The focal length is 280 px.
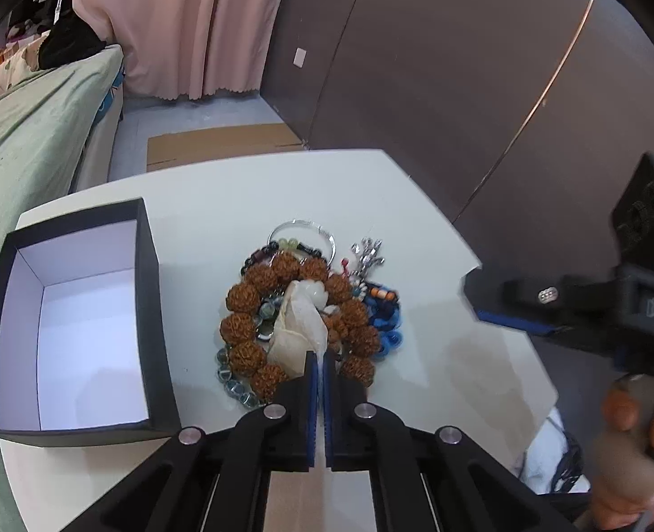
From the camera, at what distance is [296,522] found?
3.76 inches

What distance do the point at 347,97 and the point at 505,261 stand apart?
748mm

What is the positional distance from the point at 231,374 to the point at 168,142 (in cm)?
122.1

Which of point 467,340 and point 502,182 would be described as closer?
point 467,340

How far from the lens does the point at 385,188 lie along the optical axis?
290 millimetres

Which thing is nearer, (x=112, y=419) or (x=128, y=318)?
(x=112, y=419)

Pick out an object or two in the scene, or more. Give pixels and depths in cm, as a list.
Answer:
- black box (154,337): 11.1 cm
- bench (212,212): 20.5 cm
- white pouch (300,326): 12.1 cm

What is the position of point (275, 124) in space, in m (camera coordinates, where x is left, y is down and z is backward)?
(0.255, -0.725, -1.254)

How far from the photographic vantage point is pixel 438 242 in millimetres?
261

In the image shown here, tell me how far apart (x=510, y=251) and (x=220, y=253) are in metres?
0.600

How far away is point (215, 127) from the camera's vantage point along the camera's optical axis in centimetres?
111.7

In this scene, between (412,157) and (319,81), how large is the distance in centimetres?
58.5

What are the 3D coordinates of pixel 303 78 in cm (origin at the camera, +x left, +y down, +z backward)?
(9.9, -85.5, -103.9)

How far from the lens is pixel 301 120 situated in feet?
3.772

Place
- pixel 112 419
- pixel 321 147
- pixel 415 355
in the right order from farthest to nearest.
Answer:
pixel 321 147 → pixel 415 355 → pixel 112 419

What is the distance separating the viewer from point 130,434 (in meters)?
0.072

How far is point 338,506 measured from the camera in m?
0.107

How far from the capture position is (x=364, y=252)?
0.222 meters
